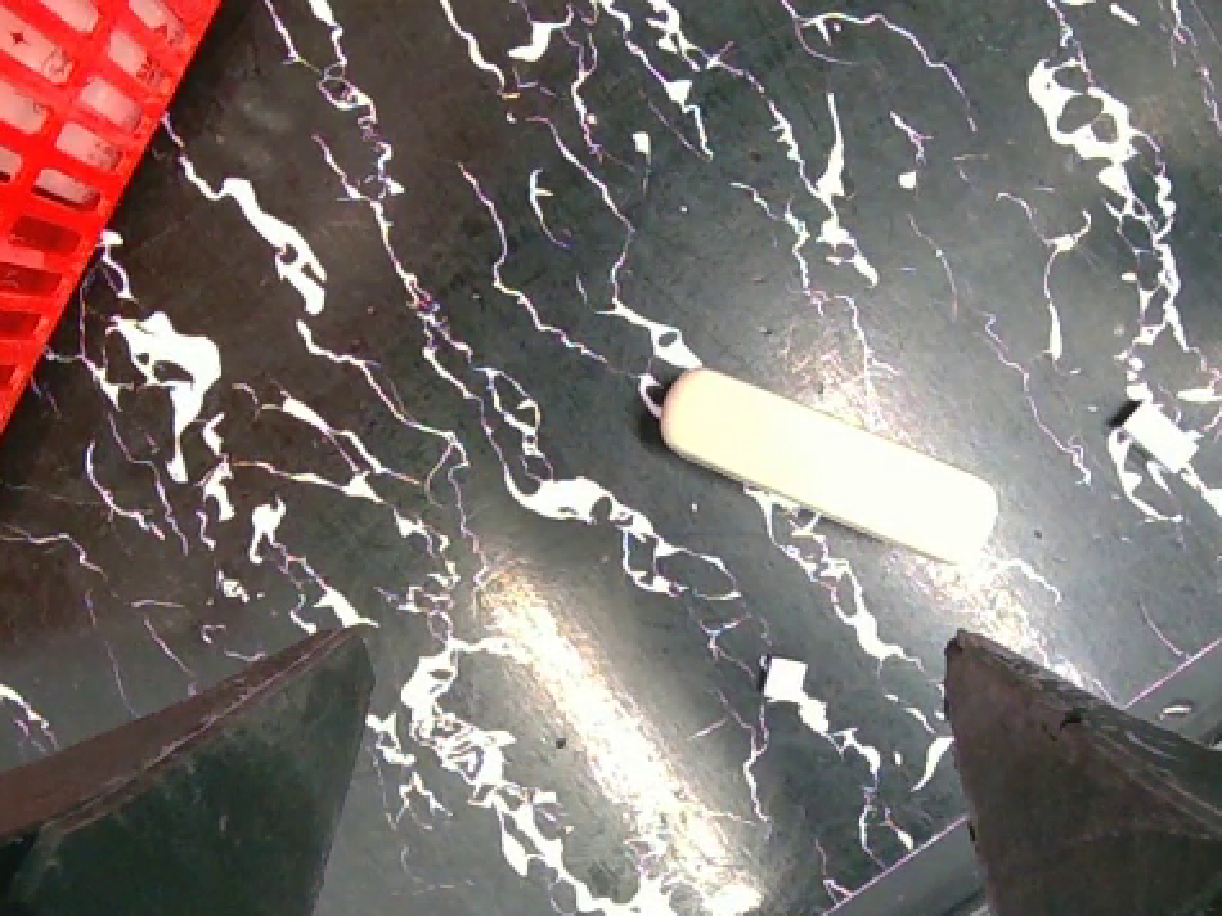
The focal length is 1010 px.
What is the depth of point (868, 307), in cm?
34.1
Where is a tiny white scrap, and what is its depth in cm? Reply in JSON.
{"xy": [1148, 425], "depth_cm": 34.6}
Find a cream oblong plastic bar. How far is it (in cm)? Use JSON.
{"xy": [868, 482], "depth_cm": 29.6}
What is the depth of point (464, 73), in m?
0.33
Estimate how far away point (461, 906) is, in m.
0.36
